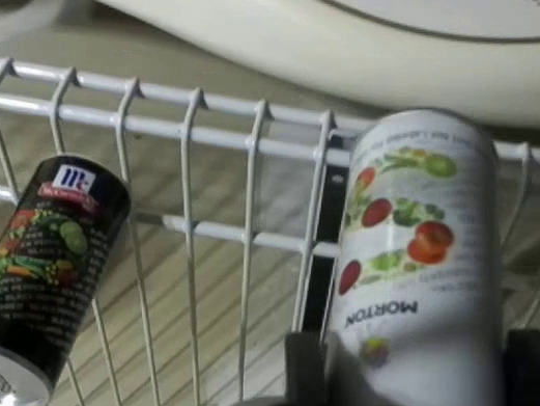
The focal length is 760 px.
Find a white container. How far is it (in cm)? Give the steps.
Location: (419, 263)
Edge pixels: (330, 306), (501, 300)
Size in pixels = sqrt((501 - 330)^2 + (306 - 300)^2) = 171 px
Actual size ≈ 3.9 cm
Depth = focal length * actual size / size in pixels = 760 * 3.9 / 171 = 17.3 cm
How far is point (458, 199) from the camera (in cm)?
18.0
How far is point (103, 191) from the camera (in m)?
0.291
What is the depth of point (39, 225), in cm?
27.2
